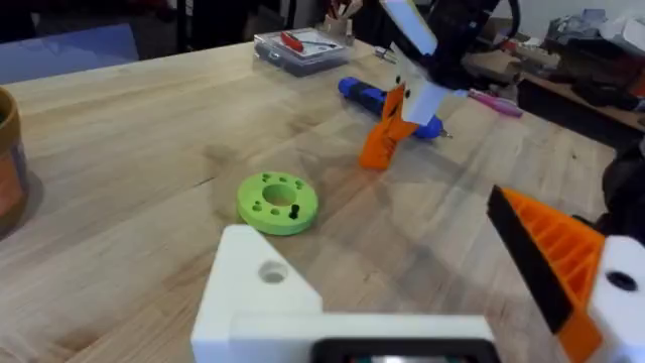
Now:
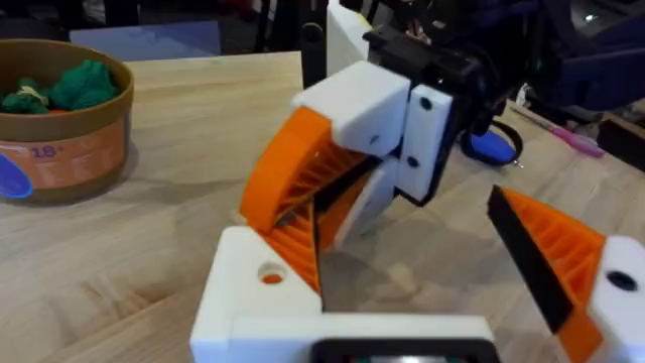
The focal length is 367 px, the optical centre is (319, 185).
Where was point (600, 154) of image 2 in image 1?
[520, 114]
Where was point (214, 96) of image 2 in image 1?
[127, 108]
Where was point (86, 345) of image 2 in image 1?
out of view
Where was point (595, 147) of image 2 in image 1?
[514, 108]
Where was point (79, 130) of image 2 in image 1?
out of view
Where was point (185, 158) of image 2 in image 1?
[101, 182]
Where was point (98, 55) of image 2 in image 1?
out of view
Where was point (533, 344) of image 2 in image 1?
[480, 307]
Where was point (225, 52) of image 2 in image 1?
[142, 57]
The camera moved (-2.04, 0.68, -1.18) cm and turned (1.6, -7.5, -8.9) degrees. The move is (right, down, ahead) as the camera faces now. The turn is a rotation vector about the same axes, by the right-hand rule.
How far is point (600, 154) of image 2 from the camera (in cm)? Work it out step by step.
Same point in image 1: (520, 114)
Lens distortion: small
Without the rotation = (520, 114) rotated by (-1.6, 7.5, 8.9) degrees = (595, 157)
Shift in x = 595 - 600 = -5 px, too small to triangulate
Estimated depth ≈ 77.5 cm
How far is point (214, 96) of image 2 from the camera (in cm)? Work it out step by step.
Same point in image 1: (127, 108)
Lens distortion: small
Without the rotation = (127, 108) rotated by (-1.6, 7.5, 8.9) degrees = (198, 99)
Shift in x = 198 - 214 = -16 px
Pixels from centre = 198 - 319 = -121 px
Depth = (focal length * move right - pixels from centre * move ahead) / shift = (367 * (-2.04) - (-121) * (-1.18)) / (-16) = (-748.68 - 142.78) / (-16) = -891.46 / (-16) = 55.7 cm
